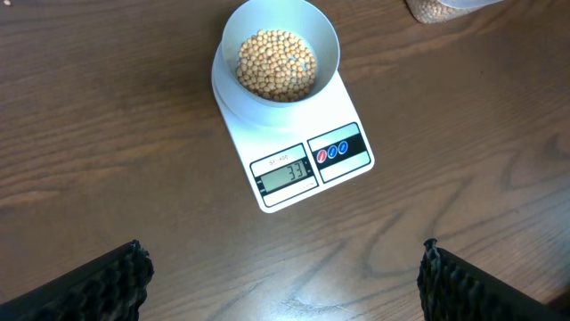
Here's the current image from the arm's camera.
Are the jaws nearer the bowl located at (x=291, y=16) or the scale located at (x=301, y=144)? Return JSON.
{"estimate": "scale"}
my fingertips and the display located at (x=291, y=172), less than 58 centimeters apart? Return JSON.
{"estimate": true}
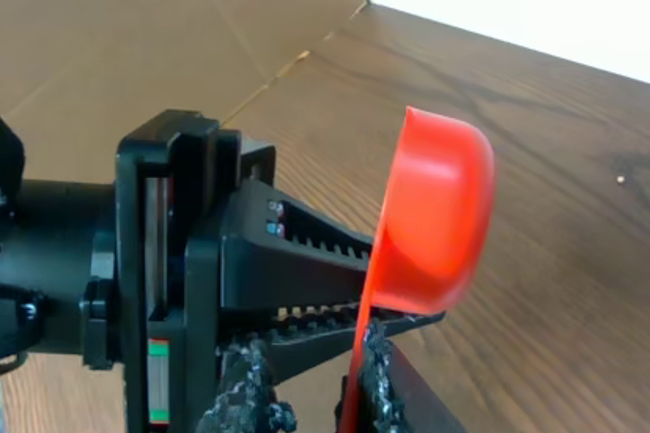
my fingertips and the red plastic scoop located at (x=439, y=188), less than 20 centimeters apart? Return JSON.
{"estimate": true}
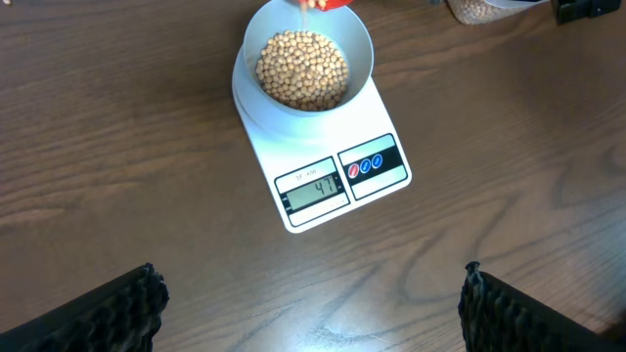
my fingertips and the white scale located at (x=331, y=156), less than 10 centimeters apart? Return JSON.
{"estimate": false}
